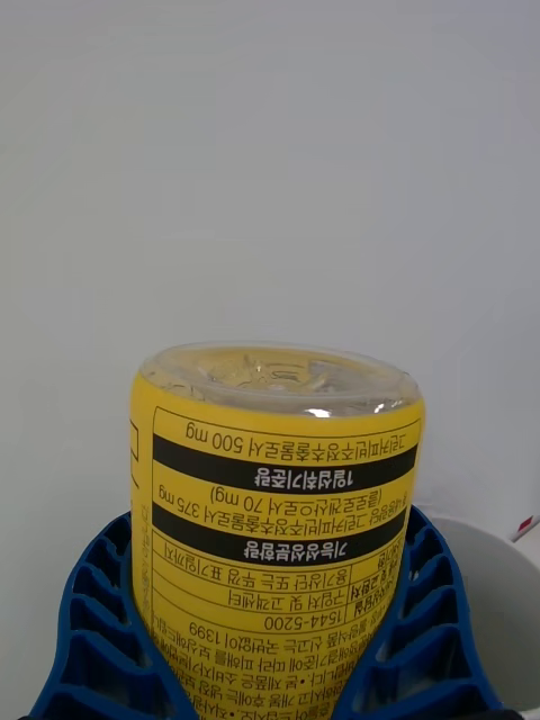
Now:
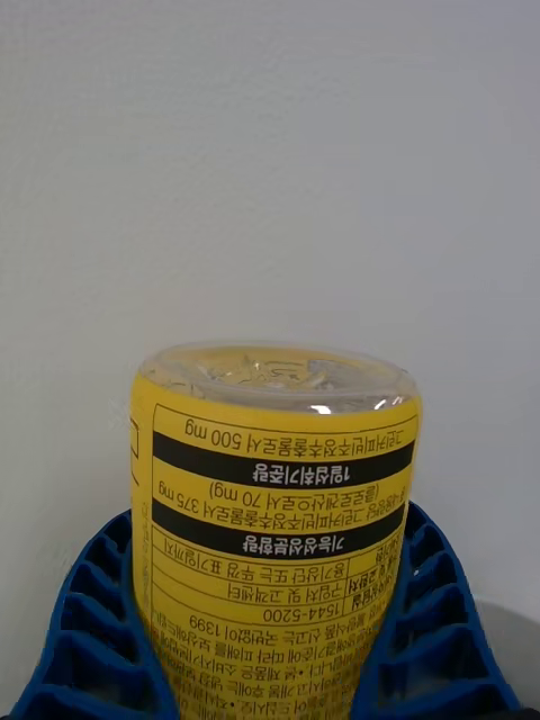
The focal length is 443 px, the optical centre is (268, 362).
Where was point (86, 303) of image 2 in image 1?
[164, 345]
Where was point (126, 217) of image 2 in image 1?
[185, 290]
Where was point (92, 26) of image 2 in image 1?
[160, 177]
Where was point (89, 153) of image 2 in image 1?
[161, 254]
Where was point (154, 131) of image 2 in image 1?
[200, 235]
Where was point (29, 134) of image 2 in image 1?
[127, 250]
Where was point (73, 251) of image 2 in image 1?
[155, 315]
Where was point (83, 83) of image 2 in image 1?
[156, 212]
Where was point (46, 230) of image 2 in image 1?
[139, 305]
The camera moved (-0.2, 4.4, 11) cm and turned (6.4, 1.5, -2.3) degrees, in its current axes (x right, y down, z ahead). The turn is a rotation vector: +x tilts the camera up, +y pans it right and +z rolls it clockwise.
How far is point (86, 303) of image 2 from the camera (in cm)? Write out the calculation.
Same point in image 1: (164, 345)
Lens distortion: small
Without the rotation = (164, 345) rotated by (-6.4, -1.5, 2.3) degrees = (151, 390)
Shift in y = 390 - 303 = 87 px
Pixels from centre = 390 - 362 = 28 px
Depth = (focal length * move down - pixels from centre * move ahead) / shift = (443 * 4.4 - 28 * 11) / 87 = (1949.2 - 308) / 87 = 1641.2 / 87 = 18.9 cm
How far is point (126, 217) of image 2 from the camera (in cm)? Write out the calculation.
Same point in image 1: (185, 290)
Lens distortion: small
Without the rotation = (185, 290) rotated by (-6.4, -1.5, 2.3) degrees = (176, 336)
Shift in y = 336 - 217 = 119 px
Pixels from centre = 336 - 362 = -26 px
Depth = (focal length * move down - pixels from centre * move ahead) / shift = (443 * 4.4 - (-26) * 11) / 119 = (1949.2 - (-286)) / 119 = 2235.2 / 119 = 18.8 cm
